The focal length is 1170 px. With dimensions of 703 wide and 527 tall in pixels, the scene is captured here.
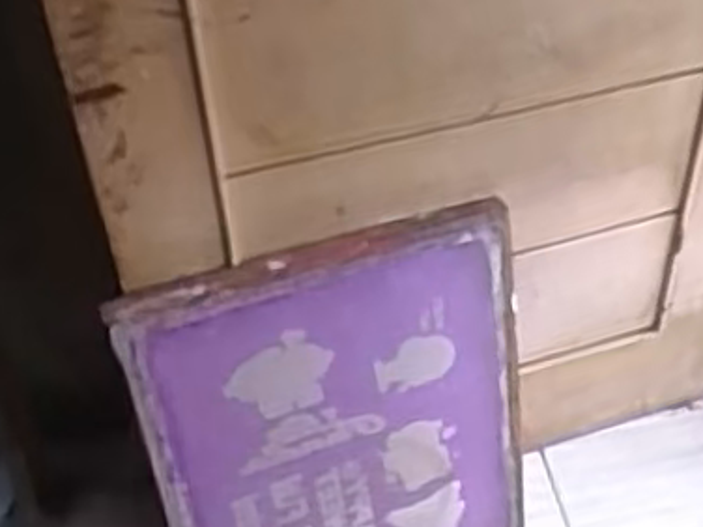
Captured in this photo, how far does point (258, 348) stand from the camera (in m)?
1.280

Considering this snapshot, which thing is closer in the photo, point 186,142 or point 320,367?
point 186,142

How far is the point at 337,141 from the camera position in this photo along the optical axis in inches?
47.28

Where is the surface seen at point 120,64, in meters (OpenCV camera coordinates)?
(-0.198, -0.172, 1.068)

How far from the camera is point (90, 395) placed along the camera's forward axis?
1540mm

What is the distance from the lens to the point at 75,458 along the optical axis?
1648 millimetres

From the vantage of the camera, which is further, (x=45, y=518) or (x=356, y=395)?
(x=45, y=518)

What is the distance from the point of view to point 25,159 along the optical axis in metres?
1.261

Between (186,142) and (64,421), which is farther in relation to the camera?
(64,421)

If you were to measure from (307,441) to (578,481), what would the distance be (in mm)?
527

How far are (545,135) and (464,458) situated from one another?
0.442m

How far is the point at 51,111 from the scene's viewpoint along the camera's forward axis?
121.3cm

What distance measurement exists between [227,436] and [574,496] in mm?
616

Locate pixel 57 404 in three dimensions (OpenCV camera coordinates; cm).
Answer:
(-37.3, 18.2, 155.4)

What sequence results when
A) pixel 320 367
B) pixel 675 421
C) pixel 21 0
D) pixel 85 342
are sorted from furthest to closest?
pixel 675 421
pixel 85 342
pixel 320 367
pixel 21 0

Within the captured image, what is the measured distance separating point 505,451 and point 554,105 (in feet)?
1.564

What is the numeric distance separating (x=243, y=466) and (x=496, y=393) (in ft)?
1.041

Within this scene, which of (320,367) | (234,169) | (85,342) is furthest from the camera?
(85,342)

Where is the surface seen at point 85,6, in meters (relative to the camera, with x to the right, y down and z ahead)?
(-0.215, -0.209, 1.012)

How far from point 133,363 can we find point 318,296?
201 mm

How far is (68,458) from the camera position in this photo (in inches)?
64.81

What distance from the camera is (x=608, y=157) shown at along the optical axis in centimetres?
132.7

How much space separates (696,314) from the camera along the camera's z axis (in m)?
1.629
